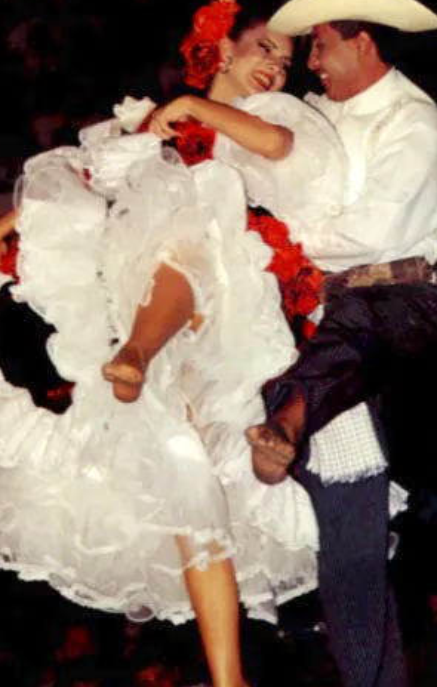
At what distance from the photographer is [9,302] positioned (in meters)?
4.58

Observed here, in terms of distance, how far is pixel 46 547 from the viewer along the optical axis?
4515 millimetres

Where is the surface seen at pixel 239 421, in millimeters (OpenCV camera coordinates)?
(50, 188, 4319)

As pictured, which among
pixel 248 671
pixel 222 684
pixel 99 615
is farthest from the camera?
pixel 99 615

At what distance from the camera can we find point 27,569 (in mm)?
4519

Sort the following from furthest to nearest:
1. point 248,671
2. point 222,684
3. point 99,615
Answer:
point 99,615 → point 248,671 → point 222,684

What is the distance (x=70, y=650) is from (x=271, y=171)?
315 centimetres

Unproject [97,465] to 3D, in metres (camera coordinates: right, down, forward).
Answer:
(-0.30, 0.30, 4.37)

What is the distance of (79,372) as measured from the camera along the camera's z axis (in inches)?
172

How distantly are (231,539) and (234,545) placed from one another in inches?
5.7

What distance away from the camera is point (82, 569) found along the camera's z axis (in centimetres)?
451

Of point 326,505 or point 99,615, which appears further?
point 99,615

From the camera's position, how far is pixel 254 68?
445 centimetres

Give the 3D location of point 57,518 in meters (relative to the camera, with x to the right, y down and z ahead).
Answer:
(-0.41, 0.44, 4.52)

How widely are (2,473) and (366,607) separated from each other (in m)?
0.99

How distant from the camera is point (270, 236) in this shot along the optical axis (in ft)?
14.4

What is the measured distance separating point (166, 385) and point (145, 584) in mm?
587

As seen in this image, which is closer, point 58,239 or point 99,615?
point 58,239

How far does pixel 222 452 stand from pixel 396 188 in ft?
2.51

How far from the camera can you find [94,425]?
14.3 feet

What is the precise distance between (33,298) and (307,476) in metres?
0.80

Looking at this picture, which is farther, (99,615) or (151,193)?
(99,615)

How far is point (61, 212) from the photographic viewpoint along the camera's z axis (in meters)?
4.31
